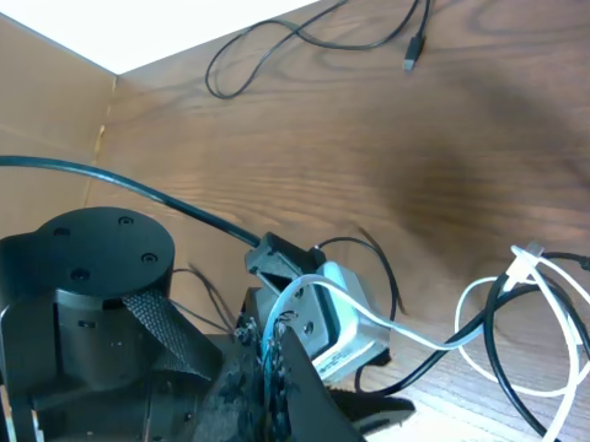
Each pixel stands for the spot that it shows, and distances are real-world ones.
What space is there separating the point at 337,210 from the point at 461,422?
259 millimetres

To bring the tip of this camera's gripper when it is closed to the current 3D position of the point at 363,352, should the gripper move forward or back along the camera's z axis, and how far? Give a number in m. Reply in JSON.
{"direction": "forward", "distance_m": 0.079}

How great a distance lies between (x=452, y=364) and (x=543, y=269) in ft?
0.398

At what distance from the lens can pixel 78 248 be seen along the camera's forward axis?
156mm

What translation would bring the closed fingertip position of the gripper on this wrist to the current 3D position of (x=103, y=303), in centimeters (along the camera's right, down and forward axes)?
(-6.2, -0.3, 4.8)

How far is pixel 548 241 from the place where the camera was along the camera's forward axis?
0.382m

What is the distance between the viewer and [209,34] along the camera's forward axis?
0.741m

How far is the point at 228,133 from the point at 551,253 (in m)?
0.479

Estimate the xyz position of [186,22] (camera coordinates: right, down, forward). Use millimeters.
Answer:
(-201, -365, 712)

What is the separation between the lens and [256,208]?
592 mm

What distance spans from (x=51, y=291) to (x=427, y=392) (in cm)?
38.1

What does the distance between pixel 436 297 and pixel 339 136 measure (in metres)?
0.236

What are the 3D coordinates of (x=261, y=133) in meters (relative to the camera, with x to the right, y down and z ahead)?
(-0.054, -0.137, 0.618)

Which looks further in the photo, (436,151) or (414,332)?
(436,151)

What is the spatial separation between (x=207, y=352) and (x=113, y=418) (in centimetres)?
5.5

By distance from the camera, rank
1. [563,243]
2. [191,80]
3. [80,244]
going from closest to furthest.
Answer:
1. [80,244]
2. [563,243]
3. [191,80]

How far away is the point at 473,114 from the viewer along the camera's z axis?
443 millimetres

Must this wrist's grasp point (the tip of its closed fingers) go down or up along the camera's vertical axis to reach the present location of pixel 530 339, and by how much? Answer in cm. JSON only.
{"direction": "down", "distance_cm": 7.1}

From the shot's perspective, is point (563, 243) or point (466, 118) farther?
point (466, 118)

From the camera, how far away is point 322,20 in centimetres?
59.5

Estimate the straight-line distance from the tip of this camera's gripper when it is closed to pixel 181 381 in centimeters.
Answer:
12.2

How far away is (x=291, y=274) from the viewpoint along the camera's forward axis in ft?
0.636

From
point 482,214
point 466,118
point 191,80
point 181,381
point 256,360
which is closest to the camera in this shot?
point 256,360

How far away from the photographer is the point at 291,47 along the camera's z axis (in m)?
0.620

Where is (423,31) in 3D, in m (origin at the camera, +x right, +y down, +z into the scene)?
(0.155, -0.231, 0.497)

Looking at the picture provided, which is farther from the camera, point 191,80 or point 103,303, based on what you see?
point 191,80

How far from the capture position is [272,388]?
69 mm
